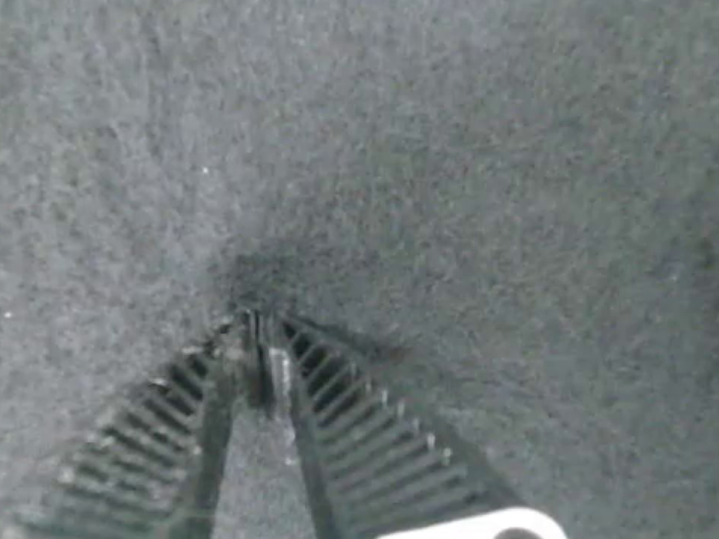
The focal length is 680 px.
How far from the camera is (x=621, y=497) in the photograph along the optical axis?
156 mm

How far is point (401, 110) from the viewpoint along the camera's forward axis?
0.123 metres

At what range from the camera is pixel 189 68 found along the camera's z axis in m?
0.116

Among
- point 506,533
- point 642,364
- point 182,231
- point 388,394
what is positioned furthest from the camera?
point 642,364

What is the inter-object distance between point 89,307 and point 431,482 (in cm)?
7.2

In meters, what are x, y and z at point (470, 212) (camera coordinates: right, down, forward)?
(0.021, -0.011, 0.131)

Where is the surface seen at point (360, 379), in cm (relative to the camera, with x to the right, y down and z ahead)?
(0.0, 1.6, 10.4)

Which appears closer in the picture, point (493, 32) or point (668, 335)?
point (493, 32)

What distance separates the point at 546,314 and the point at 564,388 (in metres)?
0.017

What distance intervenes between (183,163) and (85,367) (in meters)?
0.044

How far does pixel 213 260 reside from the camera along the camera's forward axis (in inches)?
5.04

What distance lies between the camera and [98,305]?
4.93 inches

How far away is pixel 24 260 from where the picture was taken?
120mm

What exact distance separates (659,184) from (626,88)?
0.78 inches

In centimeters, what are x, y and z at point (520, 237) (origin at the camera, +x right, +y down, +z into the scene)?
(3.1, -0.6, 13.3)

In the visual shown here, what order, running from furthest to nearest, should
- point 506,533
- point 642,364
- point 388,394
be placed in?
point 642,364, point 388,394, point 506,533

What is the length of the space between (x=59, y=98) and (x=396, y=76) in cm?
5.9

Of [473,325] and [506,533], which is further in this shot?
[473,325]

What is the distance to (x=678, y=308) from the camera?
142mm

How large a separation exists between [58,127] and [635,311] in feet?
0.376

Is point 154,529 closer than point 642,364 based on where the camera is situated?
Yes

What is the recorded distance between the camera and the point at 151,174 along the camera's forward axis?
0.121 m

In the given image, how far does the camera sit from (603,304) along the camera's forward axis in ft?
0.459
